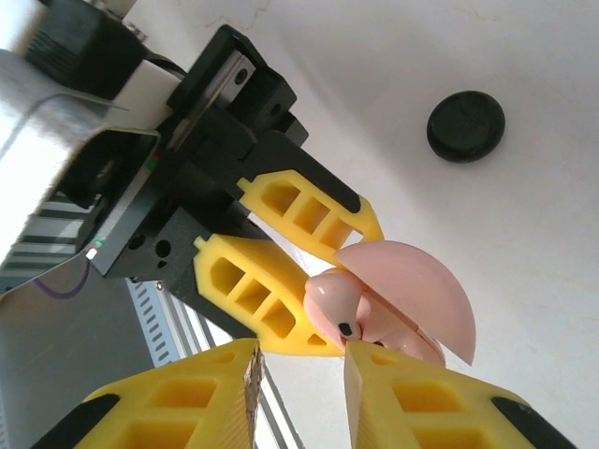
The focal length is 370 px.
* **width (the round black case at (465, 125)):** 1.9 inches
